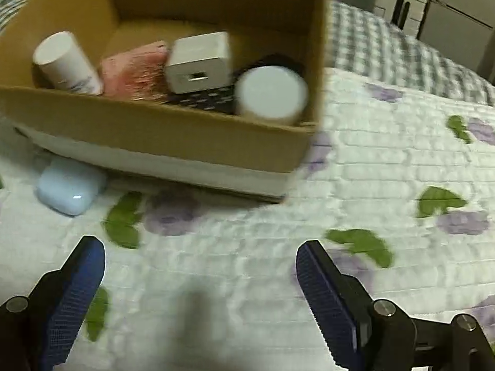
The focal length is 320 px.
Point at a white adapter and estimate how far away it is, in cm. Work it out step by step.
Location: (199, 61)
Endpoints: (165, 69), (231, 58)
Span in the image = sqrt((231 - 165)**2 + (69 - 58)**2) = 67 px
True span ~ 5.2 cm
Distance from the camera = focal length * true span / span in the image = 320 * 5.2 / 67 = 24.8 cm
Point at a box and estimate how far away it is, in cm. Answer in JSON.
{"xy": [150, 121], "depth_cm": 15.0}
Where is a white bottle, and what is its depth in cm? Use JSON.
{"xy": [67, 62], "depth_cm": 21.9}
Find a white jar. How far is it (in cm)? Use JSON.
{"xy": [271, 93], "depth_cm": 14.6}
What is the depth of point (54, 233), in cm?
20.7
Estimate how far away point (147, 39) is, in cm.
30.3
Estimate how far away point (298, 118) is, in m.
0.14
